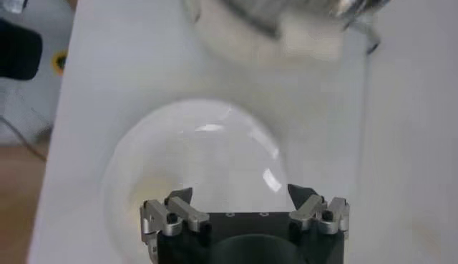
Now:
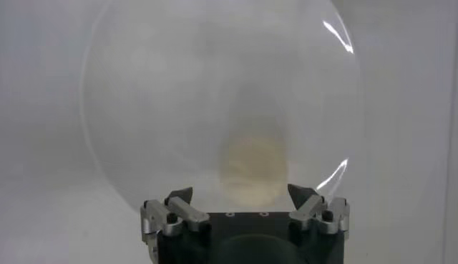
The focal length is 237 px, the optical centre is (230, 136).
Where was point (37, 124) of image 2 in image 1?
[68, 200]
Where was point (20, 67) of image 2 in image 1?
[64, 164]
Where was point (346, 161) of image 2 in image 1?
hidden
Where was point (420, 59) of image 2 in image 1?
[331, 165]
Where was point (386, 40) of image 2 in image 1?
[308, 152]
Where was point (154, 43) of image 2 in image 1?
[151, 153]
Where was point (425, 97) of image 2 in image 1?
[334, 191]
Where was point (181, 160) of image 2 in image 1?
hidden
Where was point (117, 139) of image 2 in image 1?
[118, 214]
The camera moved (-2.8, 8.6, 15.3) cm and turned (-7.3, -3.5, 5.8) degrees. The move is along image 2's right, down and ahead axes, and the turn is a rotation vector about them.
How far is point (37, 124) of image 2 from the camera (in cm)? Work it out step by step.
Match in image 1: (68, 200)
Lens distortion: small
With the camera's turn undone = (68, 200) rotated by (7.3, 3.5, -5.8) degrees = (98, 181)
Parallax in x = 98 - 37 = 61 px
Pixels from centre = 98 - 230 = -132 px
Depth = (focal length · move right - pixels from centre · move ahead) / parallax = (237 · (-2.8) - (-132) · 15.3) / 61 = (-663.6 - (-2019.6)) / 61 = 1356 / 61 = 22.2 cm
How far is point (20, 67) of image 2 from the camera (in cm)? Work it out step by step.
Match in image 1: (64, 164)
Lens distortion: small
With the camera's turn undone = (64, 164) rotated by (7.3, 3.5, -5.8) degrees = (88, 148)
Parallax in y = 148 - 67 = 81 px
Pixels from centre = 148 - 136 = 12 px
Depth = (focal length · move down - pixels from centre · move ahead) / parallax = (237 · 8.6 - 12 · 15.3) / 81 = (2038.2 - 183.6) / 81 = 1854.6 / 81 = 22.9 cm
